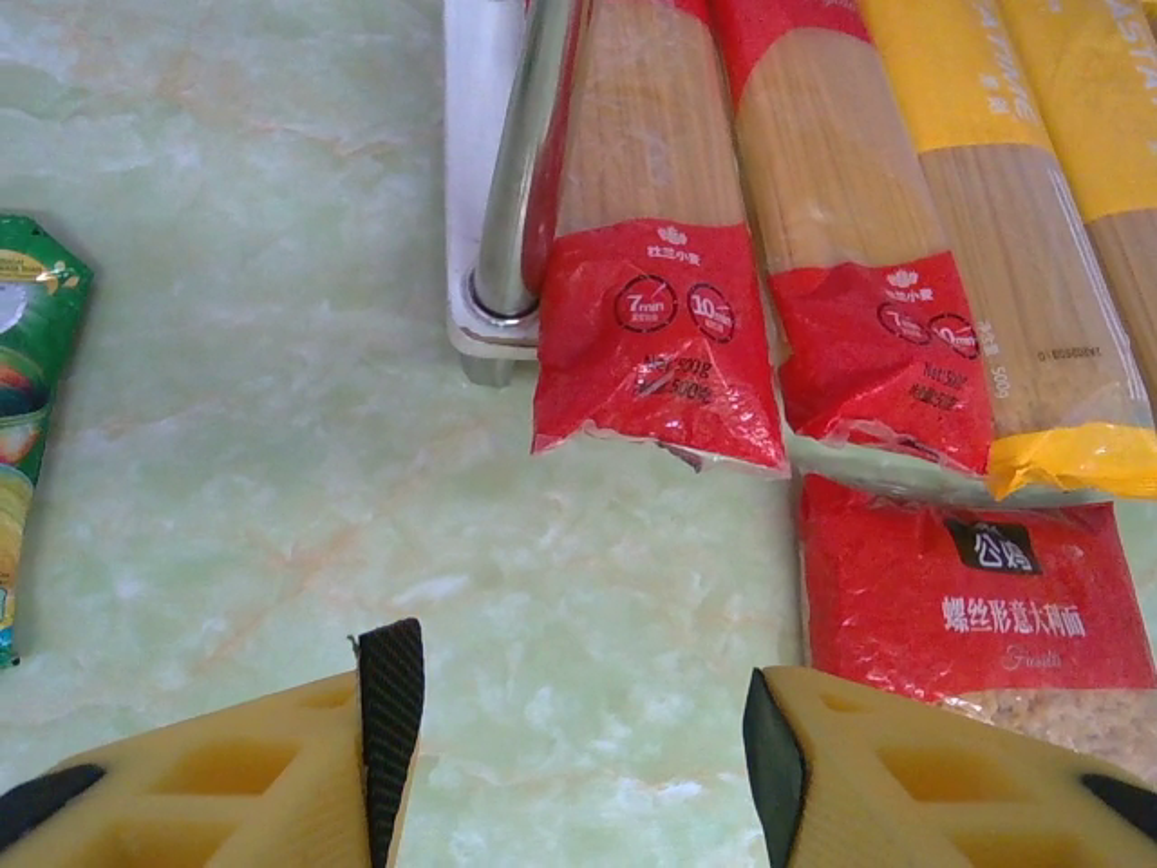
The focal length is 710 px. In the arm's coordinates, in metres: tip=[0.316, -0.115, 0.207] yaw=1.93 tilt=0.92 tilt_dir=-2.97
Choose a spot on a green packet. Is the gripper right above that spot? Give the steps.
Green packet: pixel (46, 284)
Spot straight below the gripper: (467, 698)
Offset right in the picture ~ -0.174 m
Offset up in the picture ~ 0.145 m
Picture right, in the arm's axes = (cos(yaw), sin(yaw)) = (cos(1.93), sin(1.93)) = (-0.352, 0.936)
Picture up, in the arm's axes = (-sin(yaw), cos(yaw)) = (-0.936, -0.352)
Move = offset right * picture right + offset up * picture up = -0.174 * (-0.352, 0.936) + 0.145 * (-0.936, -0.352) = (-0.074, -0.214) m
Target = tip + move = (0.316, -0.115) + (-0.074, -0.214) = (0.242, -0.329) m
Distance to move = sqrt((-0.074)**2 + (-0.214)**2) = 0.226 m
Lined up (within 0.02 m)? 0.226 >= 0.02, so no
